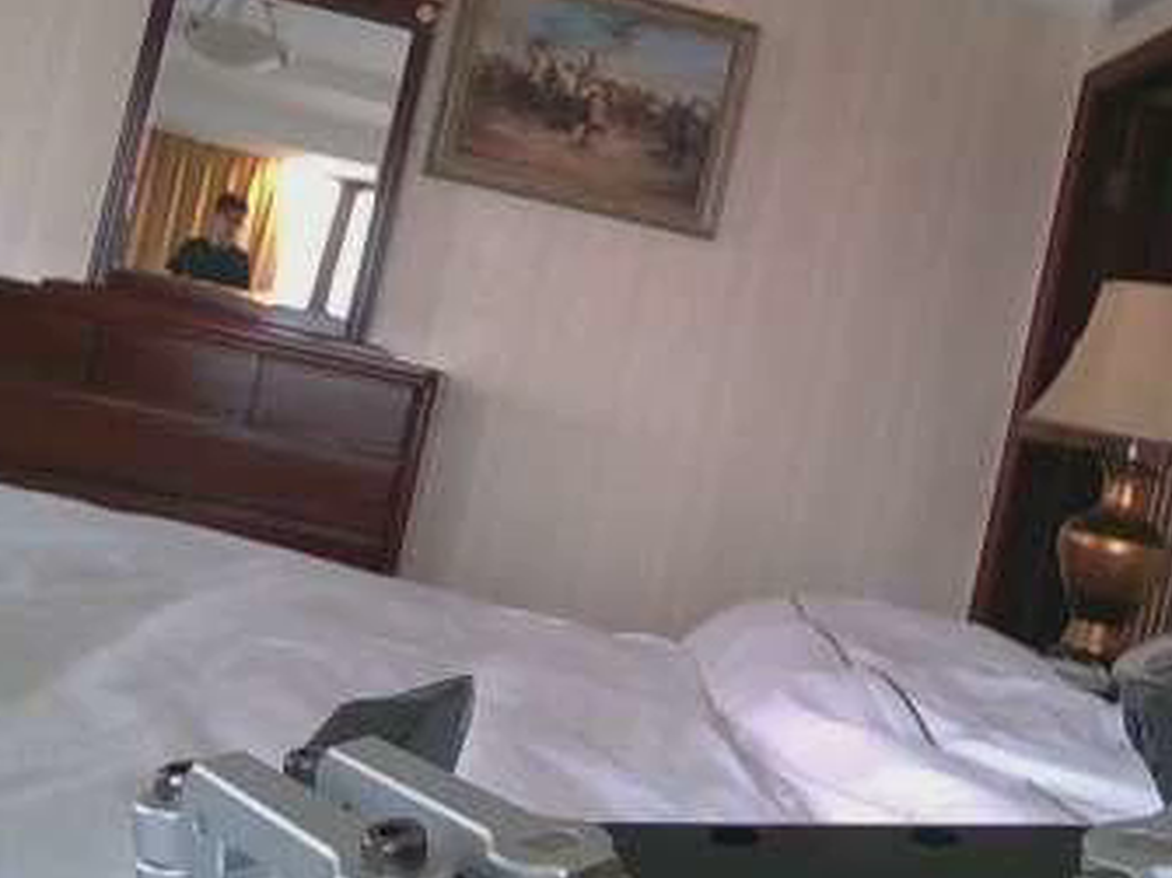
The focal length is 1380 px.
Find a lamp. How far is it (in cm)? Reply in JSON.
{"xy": [1138, 390], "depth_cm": 243.4}
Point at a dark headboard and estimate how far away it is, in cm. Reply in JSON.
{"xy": [110, 397], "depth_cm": 301.8}
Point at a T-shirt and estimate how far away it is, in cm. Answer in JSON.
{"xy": [204, 260], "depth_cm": 345.9}
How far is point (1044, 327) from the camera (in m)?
3.692
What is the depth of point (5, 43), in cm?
340.1
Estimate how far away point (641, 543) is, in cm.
365.0
